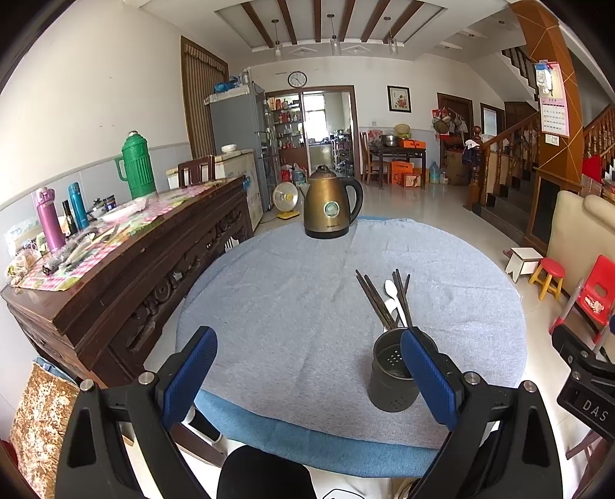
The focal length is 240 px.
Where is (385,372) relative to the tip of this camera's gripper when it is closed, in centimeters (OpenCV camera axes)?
(8.7, 8.6, 10.2)

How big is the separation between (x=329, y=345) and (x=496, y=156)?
3.483 meters

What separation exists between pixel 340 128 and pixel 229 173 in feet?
11.527

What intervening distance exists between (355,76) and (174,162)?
3826 mm

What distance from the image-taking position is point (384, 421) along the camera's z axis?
0.258m

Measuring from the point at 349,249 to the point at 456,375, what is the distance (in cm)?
63.8

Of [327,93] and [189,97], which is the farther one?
[327,93]

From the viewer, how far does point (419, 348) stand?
93 mm

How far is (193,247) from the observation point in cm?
63.4

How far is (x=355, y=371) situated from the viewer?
343mm

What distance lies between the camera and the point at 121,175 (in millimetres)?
762

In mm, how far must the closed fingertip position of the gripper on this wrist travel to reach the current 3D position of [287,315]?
356

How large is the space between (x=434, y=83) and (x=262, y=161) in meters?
4.091

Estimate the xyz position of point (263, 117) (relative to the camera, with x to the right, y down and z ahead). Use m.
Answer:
(-0.642, -2.139, 2.920)

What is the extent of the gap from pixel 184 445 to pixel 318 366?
1.550ft

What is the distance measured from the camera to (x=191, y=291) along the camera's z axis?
582 millimetres

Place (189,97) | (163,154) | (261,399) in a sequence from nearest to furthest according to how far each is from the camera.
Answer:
(261,399)
(163,154)
(189,97)

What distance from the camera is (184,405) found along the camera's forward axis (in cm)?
7.1

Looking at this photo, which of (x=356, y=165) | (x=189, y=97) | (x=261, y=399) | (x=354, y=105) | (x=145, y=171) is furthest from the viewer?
(x=356, y=165)

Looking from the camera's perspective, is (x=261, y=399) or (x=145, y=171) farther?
(x=145, y=171)

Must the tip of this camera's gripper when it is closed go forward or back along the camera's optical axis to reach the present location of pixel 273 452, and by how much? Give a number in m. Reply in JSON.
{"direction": "forward", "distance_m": 0.102}

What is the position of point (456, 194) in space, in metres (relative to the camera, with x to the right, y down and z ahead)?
(2.633, -1.239, 3.449)

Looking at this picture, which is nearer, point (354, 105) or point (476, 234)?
point (476, 234)

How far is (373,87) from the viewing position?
3556 millimetres

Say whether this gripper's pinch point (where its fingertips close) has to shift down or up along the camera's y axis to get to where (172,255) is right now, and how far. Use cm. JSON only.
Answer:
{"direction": "up", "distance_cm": 5.7}

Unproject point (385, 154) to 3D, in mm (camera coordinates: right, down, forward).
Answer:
(1455, -2024, 3877)

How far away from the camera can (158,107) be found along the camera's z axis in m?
1.498
